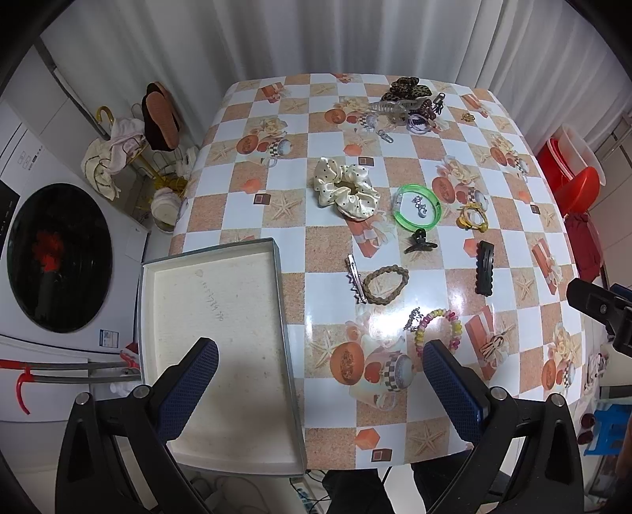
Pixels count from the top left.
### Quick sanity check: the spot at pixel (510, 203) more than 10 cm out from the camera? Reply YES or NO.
YES.

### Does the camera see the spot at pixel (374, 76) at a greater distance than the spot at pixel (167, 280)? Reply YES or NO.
YES.

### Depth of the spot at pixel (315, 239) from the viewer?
About 32.9 cm.

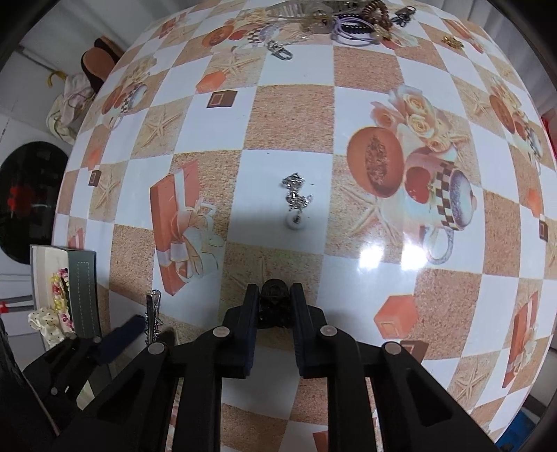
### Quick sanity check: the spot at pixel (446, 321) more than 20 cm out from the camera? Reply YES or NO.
NO.

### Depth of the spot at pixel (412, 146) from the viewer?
About 11.9 cm.

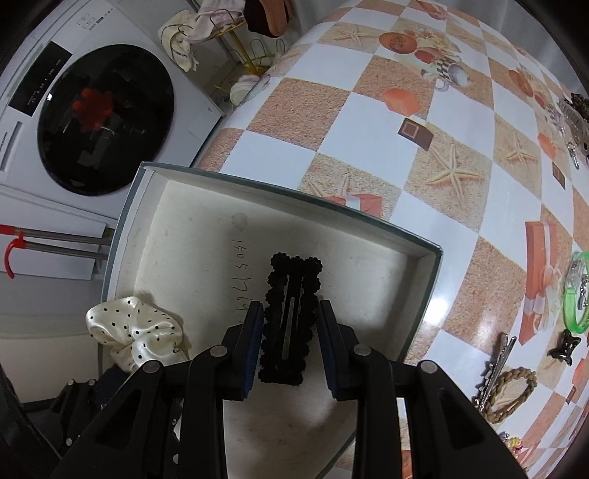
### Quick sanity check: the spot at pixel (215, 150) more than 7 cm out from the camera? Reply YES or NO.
YES.

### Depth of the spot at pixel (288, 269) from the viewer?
About 12.2 cm.

